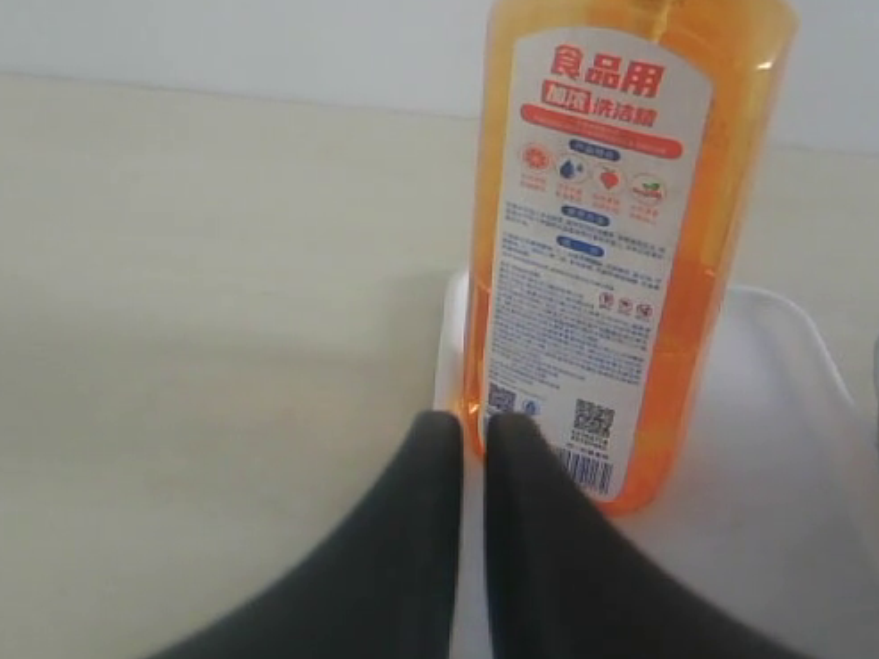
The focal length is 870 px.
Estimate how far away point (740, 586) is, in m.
0.32
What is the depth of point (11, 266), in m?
0.44
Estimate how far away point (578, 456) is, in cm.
32.9
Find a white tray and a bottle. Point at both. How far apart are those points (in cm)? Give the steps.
White tray: pixel (771, 517), depth ≈ 35.4 cm
Bottle: pixel (640, 40), depth ≈ 24.9 cm
Difference across the image ≈ 17.9 cm
Depth difference = 35.4 - 24.9 = 10.5 cm
Total distance = √(difference across the image² + depth difference²) = √(17.9² + 10.5²) = 20.8 cm
